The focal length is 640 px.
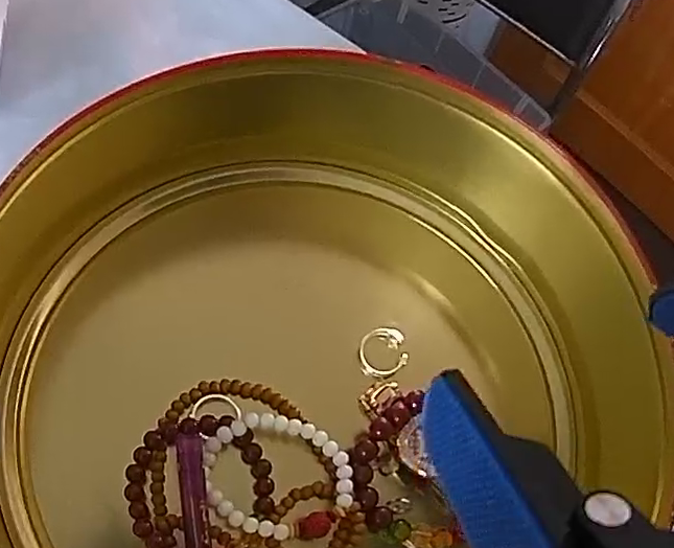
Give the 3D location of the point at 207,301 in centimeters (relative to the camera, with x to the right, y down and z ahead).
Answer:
(-5.7, 1.2, 27.9)

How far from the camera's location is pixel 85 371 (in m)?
0.252

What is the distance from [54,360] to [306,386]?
4.25 inches

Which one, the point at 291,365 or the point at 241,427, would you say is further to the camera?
the point at 291,365

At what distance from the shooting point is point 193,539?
0.724 ft

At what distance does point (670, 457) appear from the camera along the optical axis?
209 mm

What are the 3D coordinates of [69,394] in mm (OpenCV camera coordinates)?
(-109, 52, 246)

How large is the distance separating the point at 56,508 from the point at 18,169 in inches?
5.26

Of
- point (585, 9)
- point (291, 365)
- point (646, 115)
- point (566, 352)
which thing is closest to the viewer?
point (291, 365)

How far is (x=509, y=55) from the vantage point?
1.374 m

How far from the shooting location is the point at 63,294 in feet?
0.856

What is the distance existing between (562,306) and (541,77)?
119.2 centimetres

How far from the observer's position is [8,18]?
0.329m

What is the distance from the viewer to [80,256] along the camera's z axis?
10.58 inches

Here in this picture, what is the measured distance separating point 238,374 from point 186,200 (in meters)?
0.088

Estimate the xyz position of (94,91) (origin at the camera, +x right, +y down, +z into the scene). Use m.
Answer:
(-0.130, -0.099, 0.319)

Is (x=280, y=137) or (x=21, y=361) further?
(x=280, y=137)

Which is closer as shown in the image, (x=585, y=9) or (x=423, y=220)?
(x=423, y=220)

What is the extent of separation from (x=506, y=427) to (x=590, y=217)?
100mm

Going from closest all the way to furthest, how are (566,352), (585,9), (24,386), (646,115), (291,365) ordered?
1. (24,386)
2. (291,365)
3. (566,352)
4. (585,9)
5. (646,115)

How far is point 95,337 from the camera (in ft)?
0.851

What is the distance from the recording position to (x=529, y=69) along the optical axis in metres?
1.357

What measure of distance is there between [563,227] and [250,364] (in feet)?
0.497
